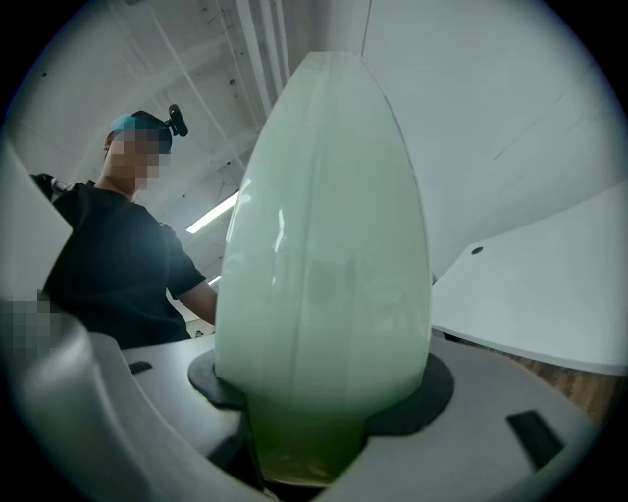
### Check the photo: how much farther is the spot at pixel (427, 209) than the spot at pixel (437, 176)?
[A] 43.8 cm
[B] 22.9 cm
B

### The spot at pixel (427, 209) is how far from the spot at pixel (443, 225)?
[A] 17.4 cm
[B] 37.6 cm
A

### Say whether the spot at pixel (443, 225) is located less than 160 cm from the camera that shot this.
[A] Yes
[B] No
A

